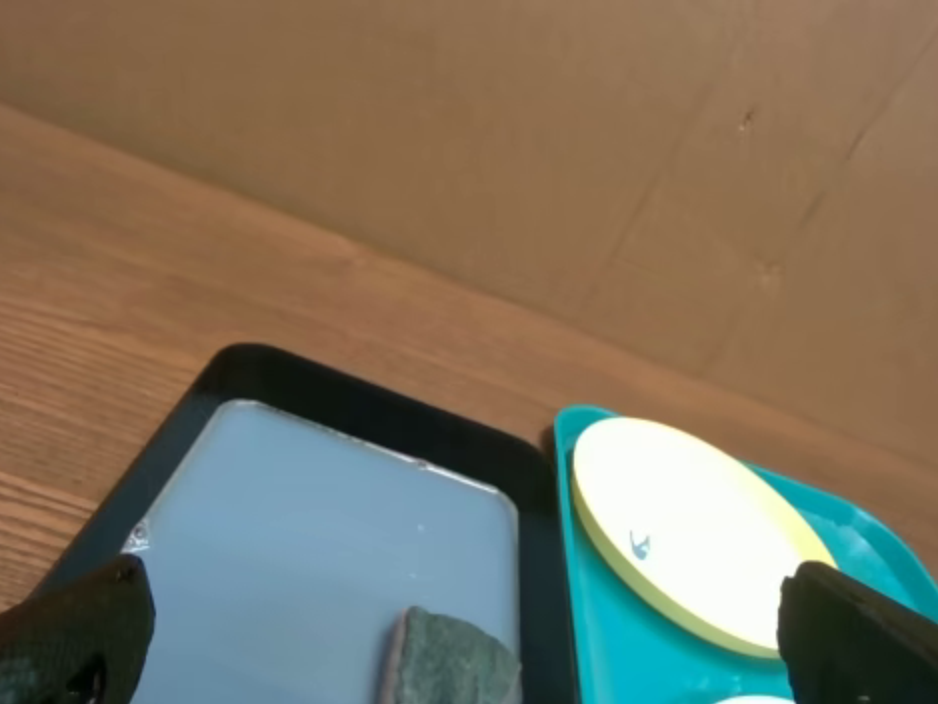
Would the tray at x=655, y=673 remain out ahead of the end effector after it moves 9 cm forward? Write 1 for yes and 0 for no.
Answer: 1
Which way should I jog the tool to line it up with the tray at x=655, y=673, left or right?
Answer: Right, that's it.
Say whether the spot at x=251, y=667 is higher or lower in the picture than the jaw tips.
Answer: In the picture, the spot at x=251, y=667 appears lower than the jaw tips.
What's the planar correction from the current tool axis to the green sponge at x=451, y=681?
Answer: Shift 0.6 cm left and 14.5 cm down.
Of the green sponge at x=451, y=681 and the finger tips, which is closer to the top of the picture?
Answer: The finger tips are closer to the top edge than the green sponge at x=451, y=681.
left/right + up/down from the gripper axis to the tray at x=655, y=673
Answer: Go 9.2 cm right and 20.4 cm down.
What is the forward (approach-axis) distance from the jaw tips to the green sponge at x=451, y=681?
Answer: Around 9.7 cm forward.
